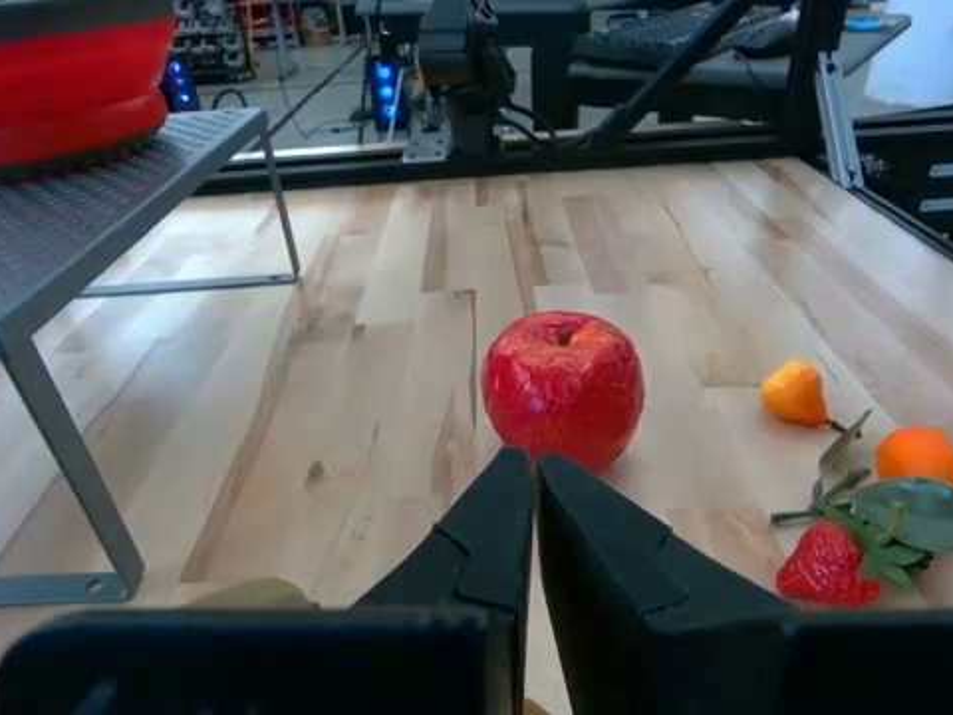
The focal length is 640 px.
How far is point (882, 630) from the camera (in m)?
0.035
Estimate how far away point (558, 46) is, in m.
1.726
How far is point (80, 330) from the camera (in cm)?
50.8
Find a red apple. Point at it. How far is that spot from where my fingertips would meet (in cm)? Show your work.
Where the fingertips would meet: at (531, 477), depth: about 11.0 cm
Red apple: at (564, 388), depth: about 28.8 cm
Ahead = object depth - fingertip depth = 28.8 - 11.0 = 17.8 cm
Right of the fingertips: about 3.1 cm
Down from the fingertips: about -0.9 cm
Straight-line distance = sqrt(ahead^2 + right^2 + down^2) = sqrt(17.8^2 + 3.1^2 + (-0.9)^2) = 18.1 cm
